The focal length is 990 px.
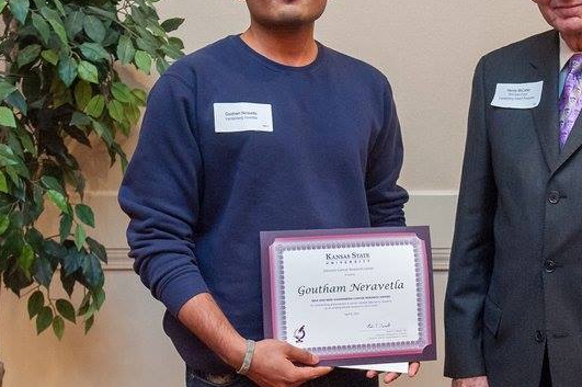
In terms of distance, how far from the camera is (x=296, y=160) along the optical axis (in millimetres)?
1849

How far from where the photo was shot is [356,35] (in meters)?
2.85

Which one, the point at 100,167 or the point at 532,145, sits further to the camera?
the point at 100,167

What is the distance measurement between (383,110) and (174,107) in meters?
0.45

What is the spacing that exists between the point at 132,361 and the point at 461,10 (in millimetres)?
1409

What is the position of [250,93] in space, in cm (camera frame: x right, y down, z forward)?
(-7, -18, 186)

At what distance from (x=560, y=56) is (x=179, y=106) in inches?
28.9

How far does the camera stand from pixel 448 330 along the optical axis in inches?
78.1

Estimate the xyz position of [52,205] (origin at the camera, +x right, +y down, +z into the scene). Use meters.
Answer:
(-0.68, 0.04, 2.92)

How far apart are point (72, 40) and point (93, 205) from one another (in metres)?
0.62

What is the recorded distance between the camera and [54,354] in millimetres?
3023

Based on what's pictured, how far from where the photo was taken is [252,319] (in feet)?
6.06

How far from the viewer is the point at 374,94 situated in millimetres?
2020

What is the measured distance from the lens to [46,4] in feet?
8.03

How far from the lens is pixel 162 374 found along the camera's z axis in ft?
9.81

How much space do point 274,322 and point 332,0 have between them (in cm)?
133

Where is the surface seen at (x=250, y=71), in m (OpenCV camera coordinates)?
(-0.07, -0.23, 1.88)

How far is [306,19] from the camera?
1857 millimetres

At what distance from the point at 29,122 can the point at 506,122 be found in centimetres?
133

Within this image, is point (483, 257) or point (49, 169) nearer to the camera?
point (483, 257)
